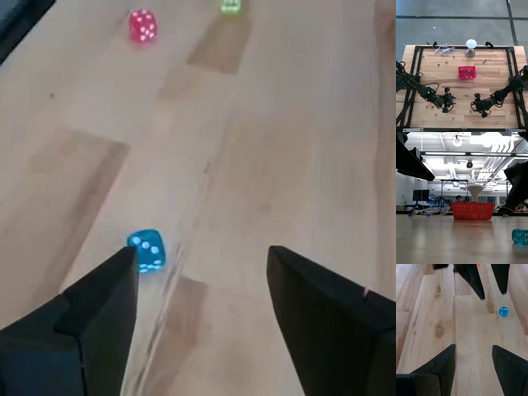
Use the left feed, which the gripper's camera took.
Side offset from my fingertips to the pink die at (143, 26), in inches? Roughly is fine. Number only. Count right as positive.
-1
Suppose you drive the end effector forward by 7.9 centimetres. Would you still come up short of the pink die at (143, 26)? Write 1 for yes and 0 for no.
1
